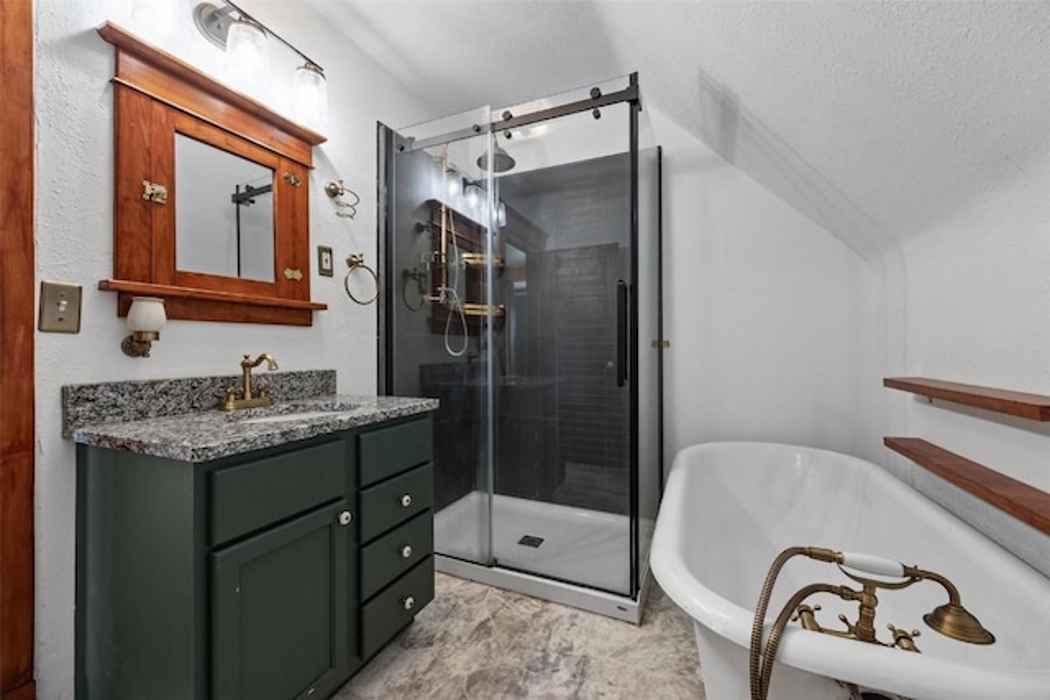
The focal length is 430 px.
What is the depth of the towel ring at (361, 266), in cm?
197.7
